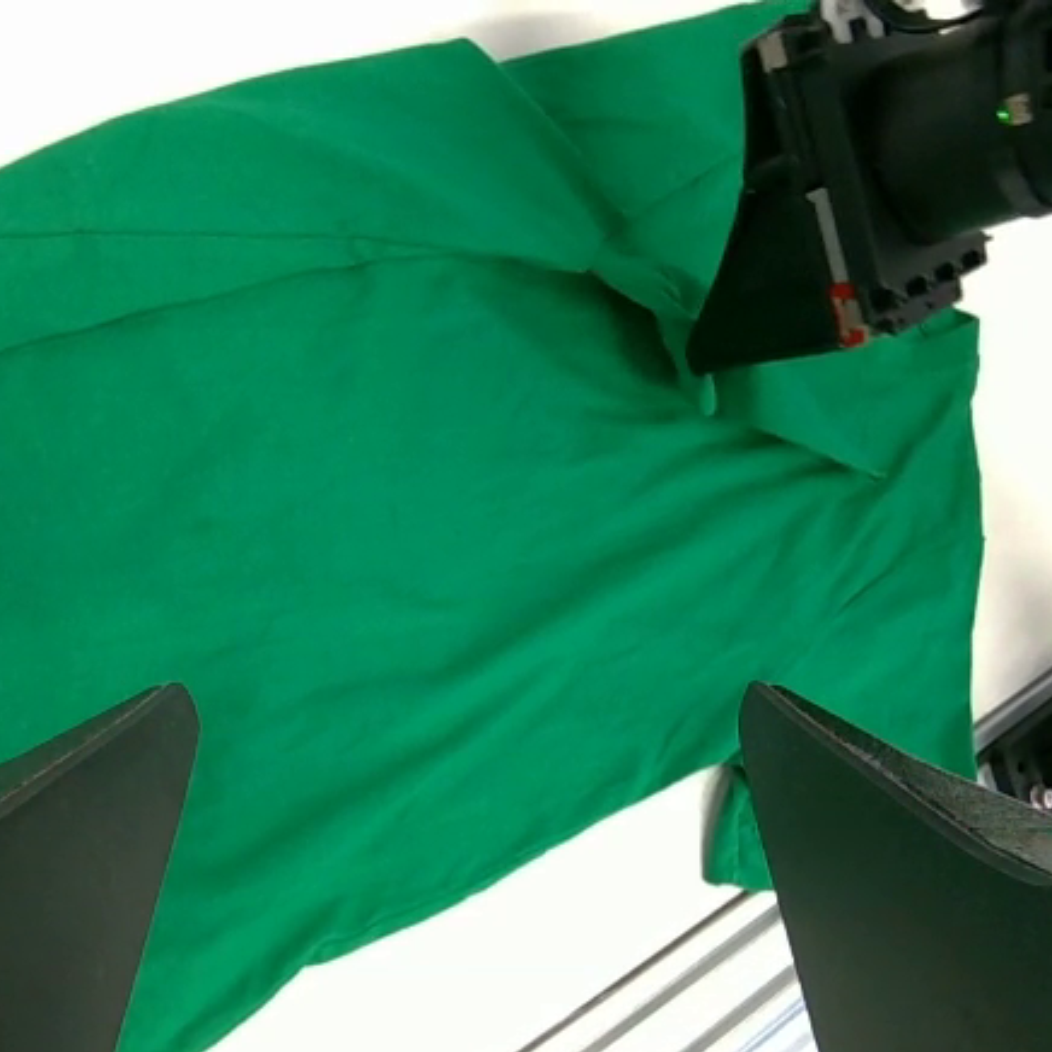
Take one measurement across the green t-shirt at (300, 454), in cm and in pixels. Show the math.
True size ~ 31.2 cm
Edge pixels: (212, 94), (415, 921)
Size in pixels = sqrt((415 - 212)**2 + (921 - 94)**2) = 852 px
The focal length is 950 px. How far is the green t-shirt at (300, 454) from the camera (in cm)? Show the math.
Depth = focal length * true size / size in pixels = 950 * 31.2 / 852 = 34.8 cm
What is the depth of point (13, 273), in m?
0.302
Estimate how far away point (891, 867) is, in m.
0.097
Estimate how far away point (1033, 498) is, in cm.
54.2
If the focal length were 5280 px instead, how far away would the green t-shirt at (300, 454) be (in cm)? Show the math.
Depth = focal length * true size / size in pixels = 5280 * 31.2 / 852 = 193.4 cm
